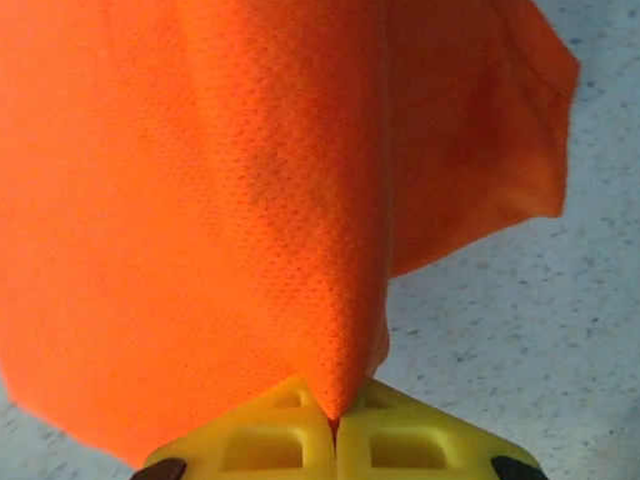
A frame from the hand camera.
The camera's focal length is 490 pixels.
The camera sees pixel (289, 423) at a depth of 0.07 m.
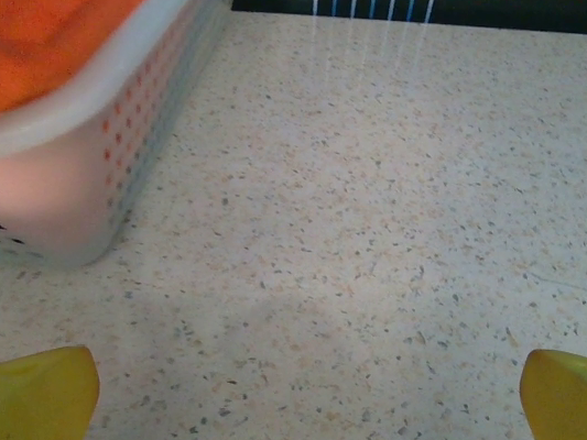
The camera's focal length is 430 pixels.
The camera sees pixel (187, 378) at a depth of 0.17 m.
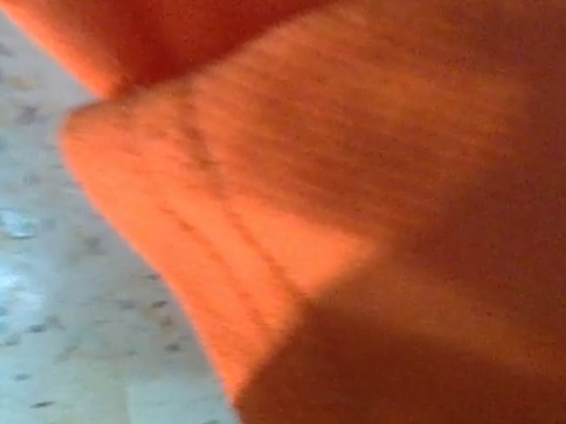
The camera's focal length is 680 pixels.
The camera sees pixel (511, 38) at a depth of 0.09 m.
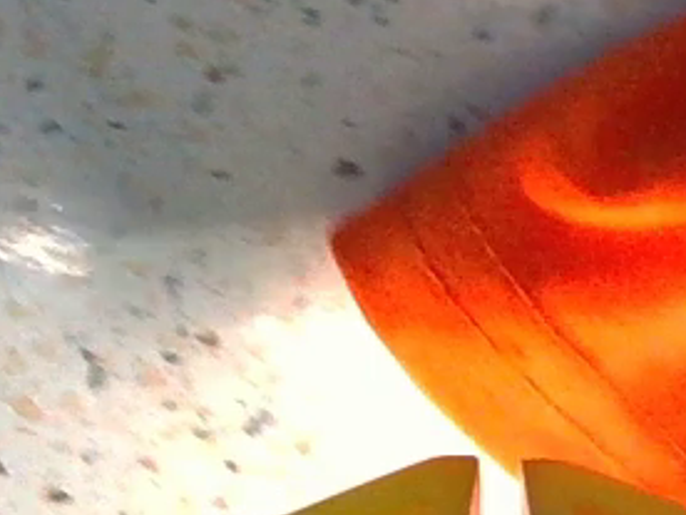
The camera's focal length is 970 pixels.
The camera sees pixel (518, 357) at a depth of 0.12 m.
